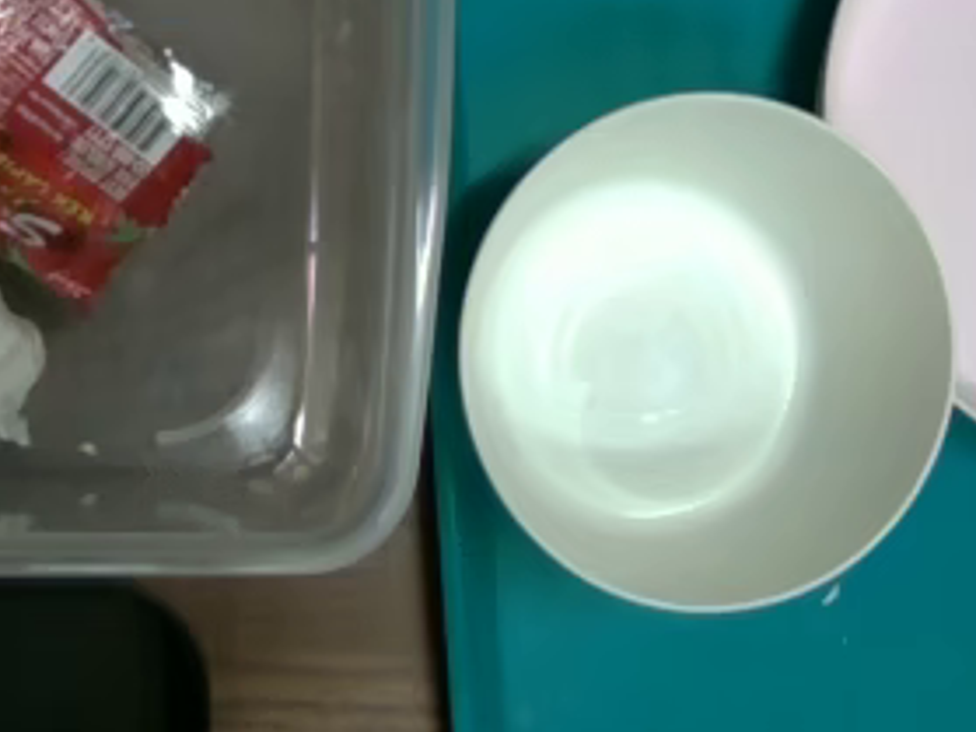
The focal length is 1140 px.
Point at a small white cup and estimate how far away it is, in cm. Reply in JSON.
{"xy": [701, 337], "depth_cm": 30.5}
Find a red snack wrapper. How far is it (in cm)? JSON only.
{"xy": [57, 120], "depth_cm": 26.1}
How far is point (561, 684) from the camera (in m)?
0.307
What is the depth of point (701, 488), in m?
0.306
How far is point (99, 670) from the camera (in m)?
0.291
